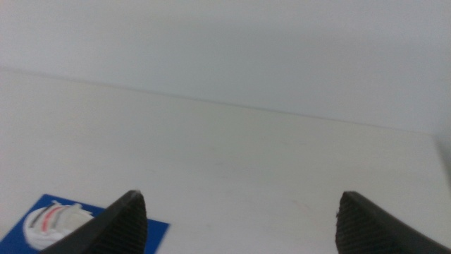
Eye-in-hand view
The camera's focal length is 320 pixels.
to reach the shoe at (60, 220) the gripper should move how much each direction in its frame
Answer:
19.9 cm left / 15.9 cm down / 21.2 cm forward
